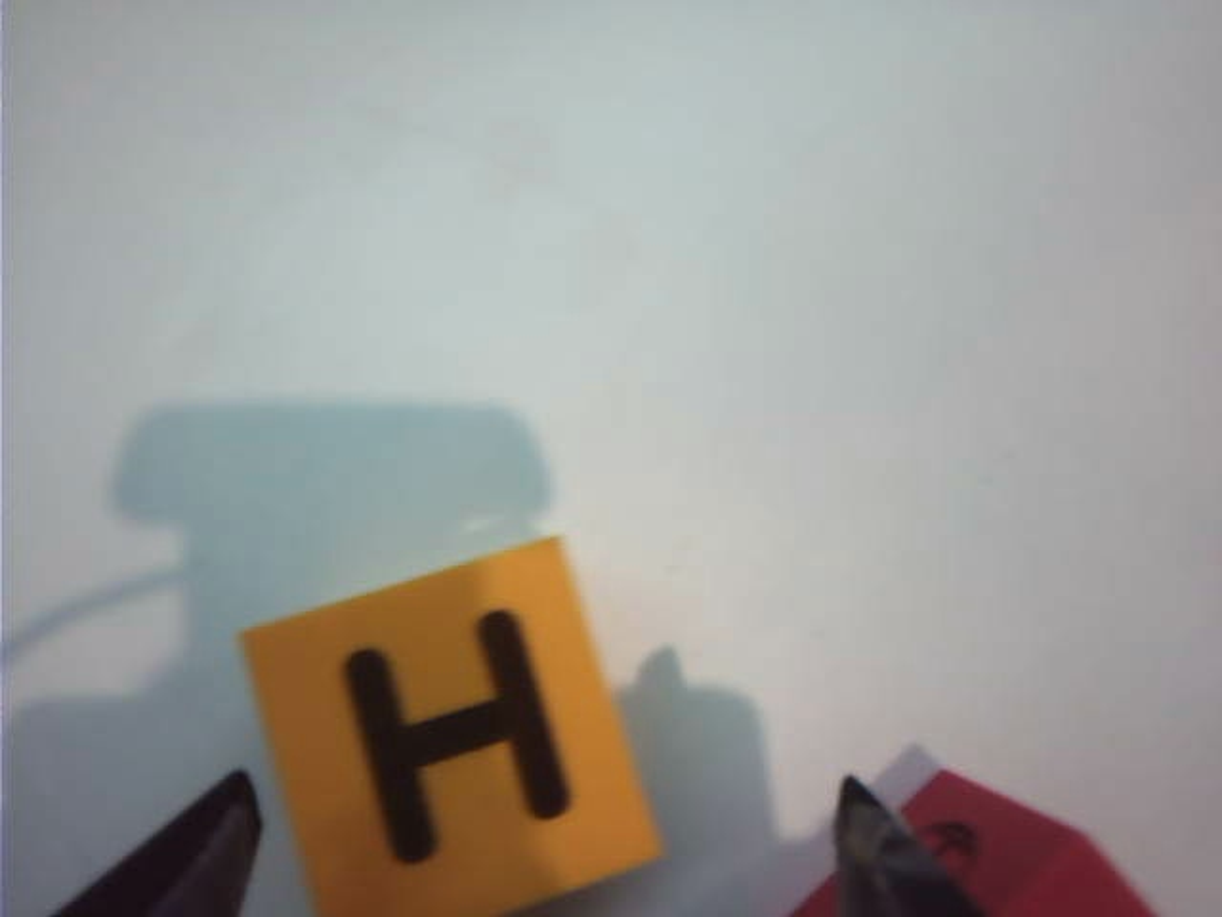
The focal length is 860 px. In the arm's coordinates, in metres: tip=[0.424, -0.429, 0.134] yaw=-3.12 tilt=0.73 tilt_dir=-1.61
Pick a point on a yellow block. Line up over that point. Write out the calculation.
Yellow block: at (493, 849)
Going straight down, the gripper lands at: (550, 767)
Gap right in the picture ≈ -0.007 m
Gap up in the picture ≈ -0.012 m
Picture right, in the arm's axes = (cos(yaw), sin(yaw)) = (cos(-3.12), sin(-3.12)) = (-1.000, -0.022)
Picture up, in the arm's axes = (-sin(yaw), cos(yaw)) = (0.022, -1.000)
Move = gap right × picture right + gap up × picture up = -0.007 × (-1.000, -0.022) + (-0.012) × (0.022, -1.000) = (0.007, 0.012) m
Target = tip + move = (0.424, -0.429) + (0.007, 0.012) = (0.431, -0.417) m
Distance to move = √(0.007² + 0.012²) = 0.014 m
Lined up to begin with (within 0.02 m)? 0.014 < 0.02, so yes
